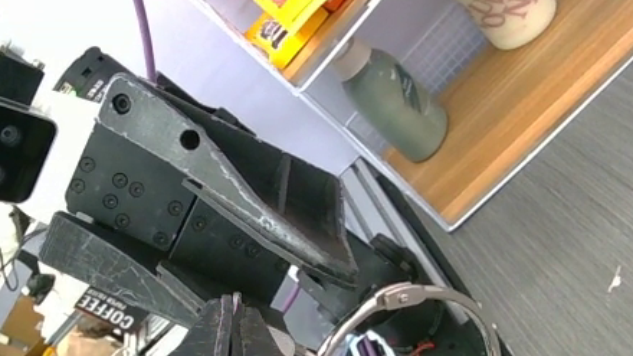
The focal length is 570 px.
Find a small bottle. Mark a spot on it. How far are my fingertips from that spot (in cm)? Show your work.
Where the fingertips would meet: at (230, 319), depth ≈ 14.9 cm
Small bottle: at (400, 108), depth ≈ 62.7 cm
Forward = object depth - fingertip depth = 62.7 - 14.9 = 47.8 cm
Right of the fingertips ≈ 18.1 cm
Down from the fingertips ≈ -17.7 cm
Total distance = √(forward² + right² + down²) = √(47.8² + 18.1² + (-17.7)²) = 54.1 cm
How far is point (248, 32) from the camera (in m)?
0.612
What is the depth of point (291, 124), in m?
0.775
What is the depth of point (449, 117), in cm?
67.3
